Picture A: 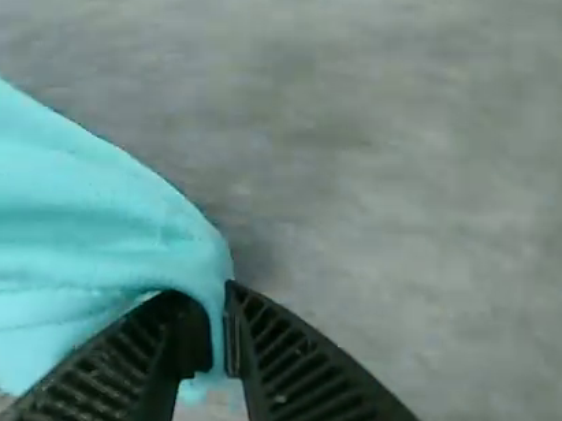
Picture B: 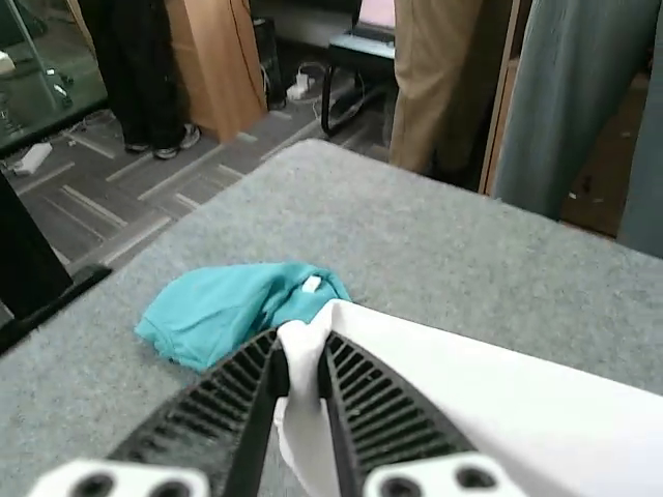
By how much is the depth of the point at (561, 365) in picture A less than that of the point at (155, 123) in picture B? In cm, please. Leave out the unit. 171.0
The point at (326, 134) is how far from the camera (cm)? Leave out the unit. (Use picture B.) 205.4
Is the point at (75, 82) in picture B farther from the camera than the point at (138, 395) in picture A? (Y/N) Y.
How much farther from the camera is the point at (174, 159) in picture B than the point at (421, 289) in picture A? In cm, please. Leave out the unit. 176.4
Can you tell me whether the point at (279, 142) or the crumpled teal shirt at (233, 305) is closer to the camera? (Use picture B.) crumpled teal shirt at (233, 305)
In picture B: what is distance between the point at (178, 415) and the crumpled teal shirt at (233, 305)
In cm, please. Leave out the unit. 36.6
